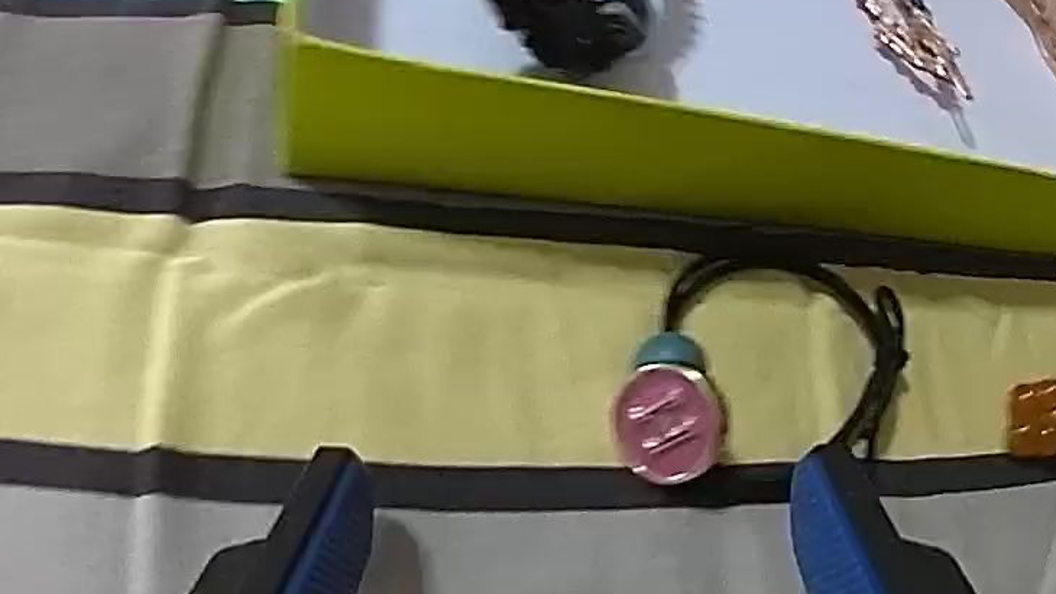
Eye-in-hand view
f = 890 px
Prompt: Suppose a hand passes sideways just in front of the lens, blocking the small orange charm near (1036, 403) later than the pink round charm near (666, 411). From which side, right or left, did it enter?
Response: Left.

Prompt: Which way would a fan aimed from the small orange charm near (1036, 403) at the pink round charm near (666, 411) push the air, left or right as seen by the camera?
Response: Left.

